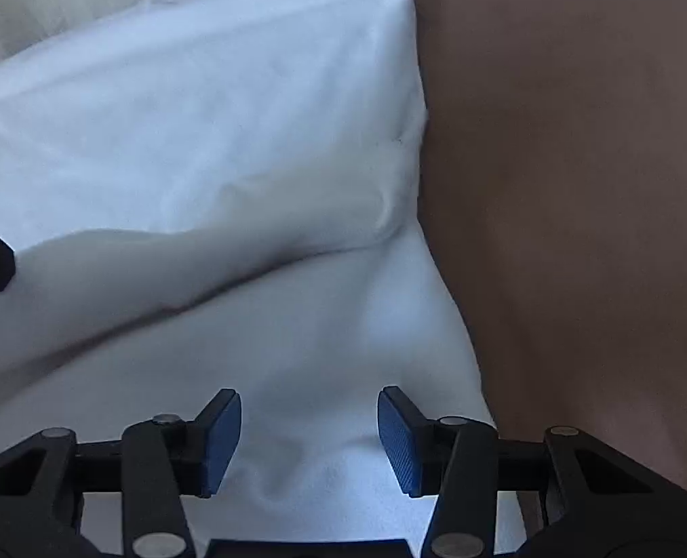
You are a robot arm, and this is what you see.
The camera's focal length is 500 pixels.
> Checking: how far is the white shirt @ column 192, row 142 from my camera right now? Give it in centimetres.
Around 28.4 centimetres
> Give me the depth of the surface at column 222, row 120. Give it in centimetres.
Around 29.0 centimetres
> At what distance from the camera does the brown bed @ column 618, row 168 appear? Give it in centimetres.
Around 21.3 centimetres
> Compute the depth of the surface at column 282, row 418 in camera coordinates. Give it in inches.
Around 6.1 inches
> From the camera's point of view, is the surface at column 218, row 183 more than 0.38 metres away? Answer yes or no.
No
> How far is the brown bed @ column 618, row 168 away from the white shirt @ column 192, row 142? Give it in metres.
Around 0.234 metres
